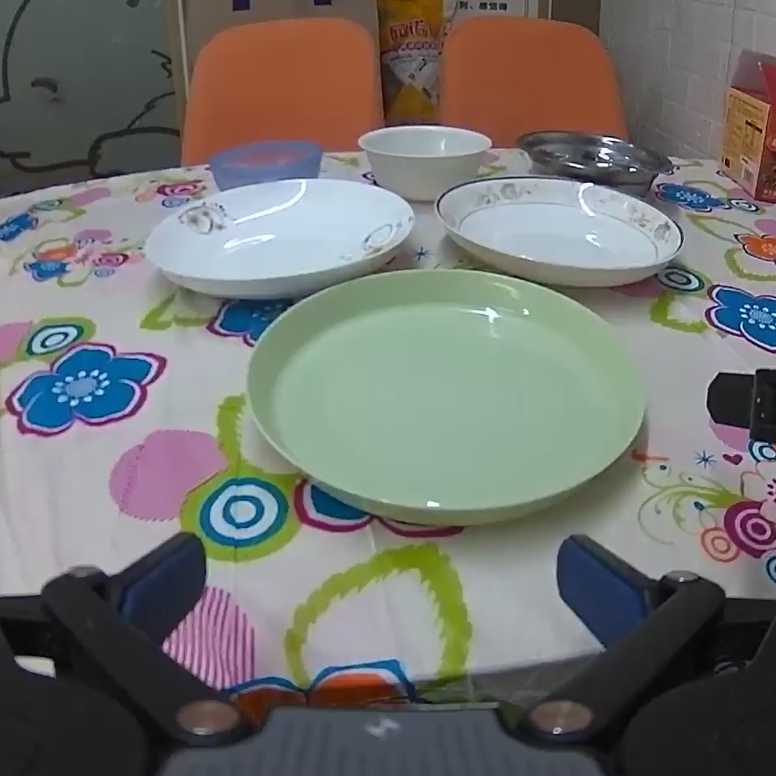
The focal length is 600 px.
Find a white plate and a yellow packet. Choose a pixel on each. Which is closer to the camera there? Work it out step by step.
White plate: pixel (281, 235), depth: about 43.2 cm
Yellow packet: pixel (410, 59), depth: about 123.4 cm
Comparison: 43.2 < 123.4
Closer: white plate
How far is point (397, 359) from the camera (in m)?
0.300
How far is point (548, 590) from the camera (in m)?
0.192
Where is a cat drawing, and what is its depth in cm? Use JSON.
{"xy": [77, 44], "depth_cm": 123.8}
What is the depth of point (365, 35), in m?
0.905
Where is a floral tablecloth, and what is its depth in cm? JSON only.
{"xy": [70, 423], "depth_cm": 26.5}
